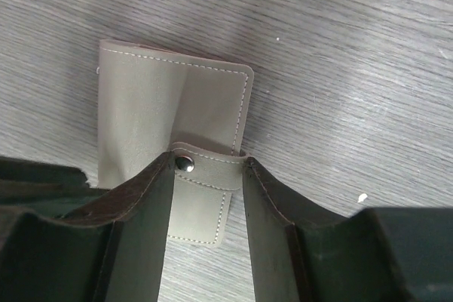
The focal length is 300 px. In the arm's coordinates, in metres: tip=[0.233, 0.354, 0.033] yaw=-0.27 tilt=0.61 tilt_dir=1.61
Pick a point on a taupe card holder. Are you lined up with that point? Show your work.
Taupe card holder: at (165, 100)
Spot straight below the gripper: (207, 162)
Offset right in the picture ≈ -0.021 m
Offset up in the picture ≈ 0.031 m
Picture right, in the arm's axes = (cos(yaw), sin(yaw)) = (cos(-0.27), sin(-0.27)) = (0.964, -0.267)
Picture up, in the arm's axes = (-sin(yaw), cos(yaw)) = (0.267, 0.964)
Move = offset right × picture right + offset up × picture up = -0.021 × (0.964, -0.267) + 0.031 × (0.267, 0.964) = (-0.012, 0.035) m
Target = tip + move = (0.233, 0.354) + (-0.012, 0.035) = (0.221, 0.389) m
Length of the move = √((-0.012)² + 0.035²) = 0.037 m
Lined up (within 0.02 m)? 0.037 ≥ 0.02, so no
